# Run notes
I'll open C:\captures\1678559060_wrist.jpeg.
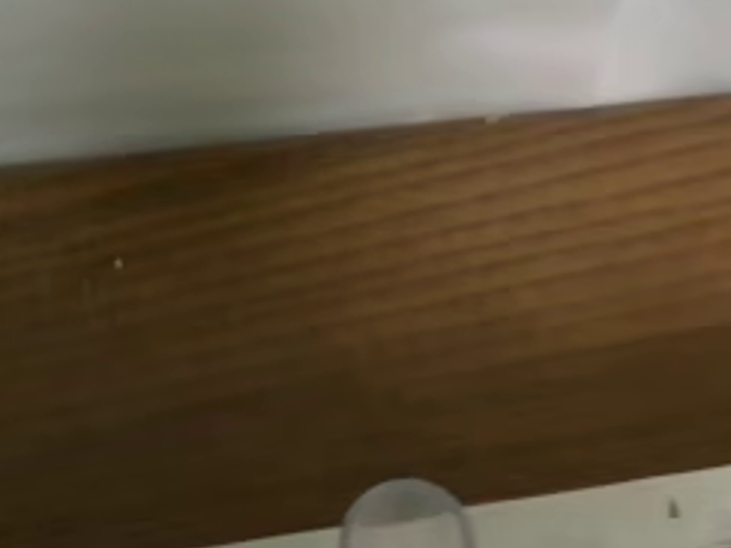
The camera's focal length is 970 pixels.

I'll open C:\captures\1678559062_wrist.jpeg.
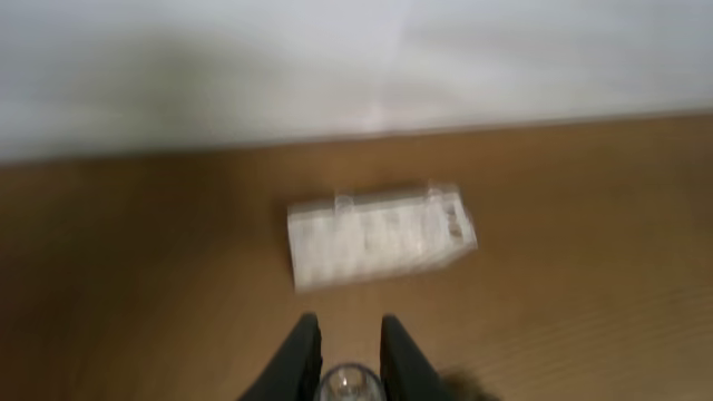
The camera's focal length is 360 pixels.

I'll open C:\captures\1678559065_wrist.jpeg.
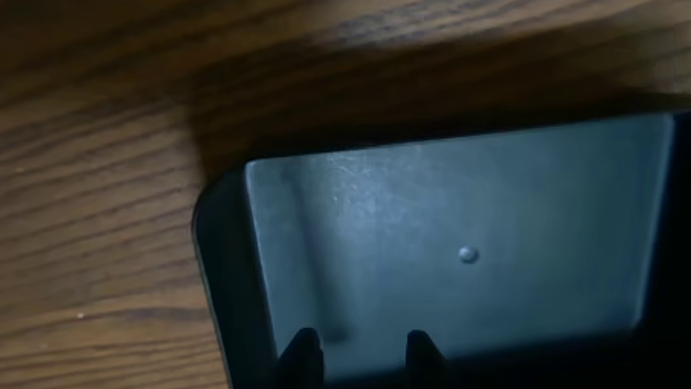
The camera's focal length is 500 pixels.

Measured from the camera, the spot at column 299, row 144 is 0.165 m away.
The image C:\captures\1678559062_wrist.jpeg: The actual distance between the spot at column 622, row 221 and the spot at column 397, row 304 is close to 0.341 m.
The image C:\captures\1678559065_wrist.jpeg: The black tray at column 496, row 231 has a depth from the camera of 0.190 m.
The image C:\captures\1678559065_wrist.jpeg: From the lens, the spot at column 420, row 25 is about 0.158 m away.
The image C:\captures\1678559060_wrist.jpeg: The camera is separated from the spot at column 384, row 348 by 0.270 m.
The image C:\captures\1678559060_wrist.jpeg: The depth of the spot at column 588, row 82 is 0.295 m.
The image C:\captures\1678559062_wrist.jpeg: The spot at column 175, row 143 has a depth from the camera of 0.444 m.
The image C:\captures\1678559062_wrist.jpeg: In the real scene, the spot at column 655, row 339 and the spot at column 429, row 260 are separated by 0.294 m, point to point.
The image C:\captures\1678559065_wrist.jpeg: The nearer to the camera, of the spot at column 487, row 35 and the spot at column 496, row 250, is the spot at column 487, row 35.
